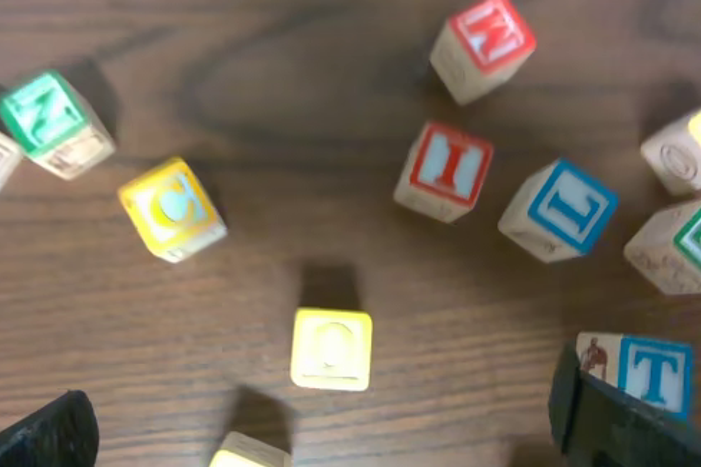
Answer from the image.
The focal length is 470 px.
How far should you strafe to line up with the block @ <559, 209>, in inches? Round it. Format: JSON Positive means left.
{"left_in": -4}

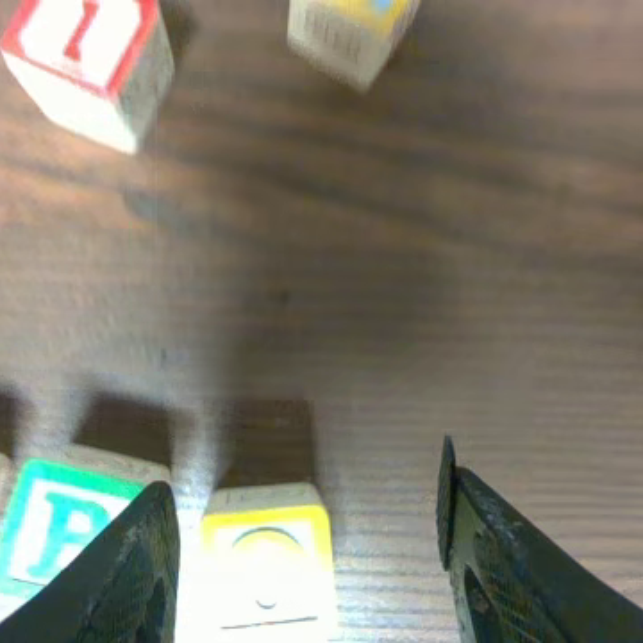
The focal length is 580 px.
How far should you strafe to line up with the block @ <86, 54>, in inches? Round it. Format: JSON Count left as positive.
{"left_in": 2}

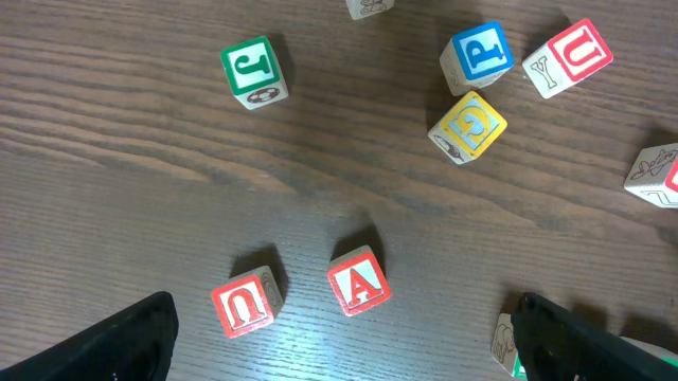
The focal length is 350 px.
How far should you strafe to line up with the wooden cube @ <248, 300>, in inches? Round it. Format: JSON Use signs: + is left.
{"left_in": 2}

